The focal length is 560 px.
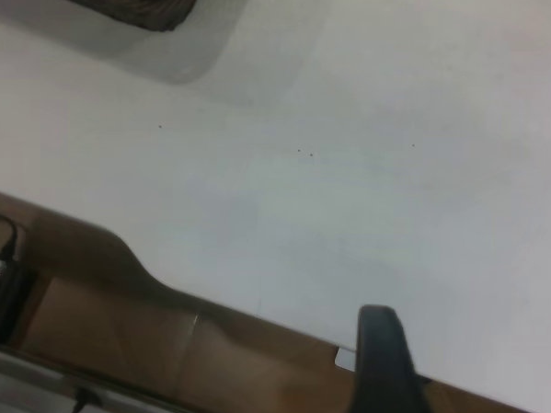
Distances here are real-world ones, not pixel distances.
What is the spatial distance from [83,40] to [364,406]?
423 millimetres

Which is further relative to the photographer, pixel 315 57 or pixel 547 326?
pixel 315 57

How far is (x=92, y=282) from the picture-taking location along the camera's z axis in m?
1.316

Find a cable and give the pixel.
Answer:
(15,233)

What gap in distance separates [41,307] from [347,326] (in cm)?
109.1

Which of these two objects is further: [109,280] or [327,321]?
[109,280]

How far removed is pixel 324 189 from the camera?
1.374ft

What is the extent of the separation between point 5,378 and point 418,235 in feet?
1.875

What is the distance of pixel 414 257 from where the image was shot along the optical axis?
0.408 metres

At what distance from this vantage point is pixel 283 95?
0.436 m

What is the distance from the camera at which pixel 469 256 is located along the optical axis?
410 mm

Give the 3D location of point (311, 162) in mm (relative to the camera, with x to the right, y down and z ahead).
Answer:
(27, -34, 423)

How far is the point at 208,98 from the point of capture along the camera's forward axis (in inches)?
17.06

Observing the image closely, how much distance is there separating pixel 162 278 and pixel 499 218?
0.251 meters

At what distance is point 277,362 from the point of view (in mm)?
1294

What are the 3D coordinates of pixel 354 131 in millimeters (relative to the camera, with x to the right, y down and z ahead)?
(61, -57, 430)

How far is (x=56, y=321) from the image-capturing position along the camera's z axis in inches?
50.96

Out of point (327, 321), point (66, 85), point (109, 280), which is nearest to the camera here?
point (327, 321)
